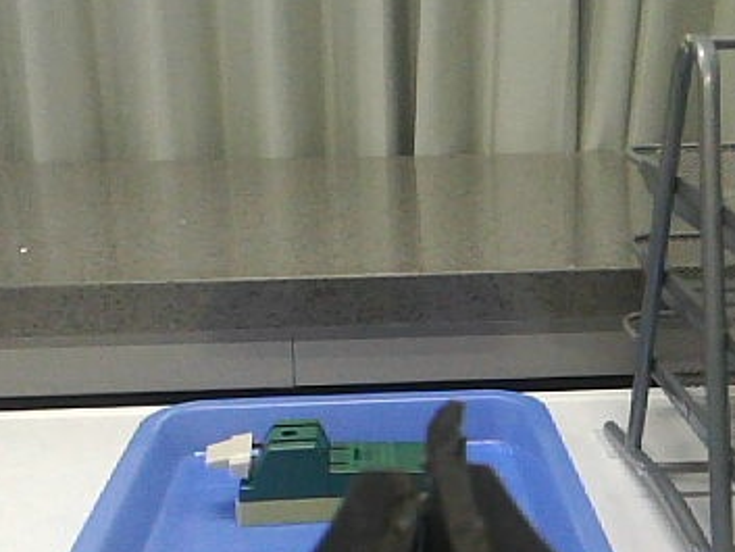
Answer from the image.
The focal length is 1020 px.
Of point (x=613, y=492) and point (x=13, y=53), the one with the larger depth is point (x=13, y=53).
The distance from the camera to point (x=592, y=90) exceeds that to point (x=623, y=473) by 27.7in.
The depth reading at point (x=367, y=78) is 52.3in.
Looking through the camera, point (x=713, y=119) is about 18.4in away.
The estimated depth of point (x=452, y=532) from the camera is 4.0in.
